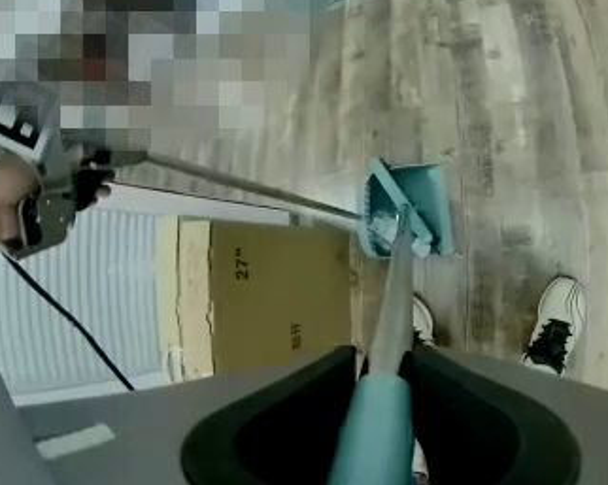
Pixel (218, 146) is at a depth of 137.0 cm.
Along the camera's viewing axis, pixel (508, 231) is 53.5 cm out.
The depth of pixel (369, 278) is 79.6 cm.
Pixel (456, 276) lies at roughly 62.5 cm from the camera.
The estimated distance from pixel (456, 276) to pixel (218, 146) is 121.8 cm.
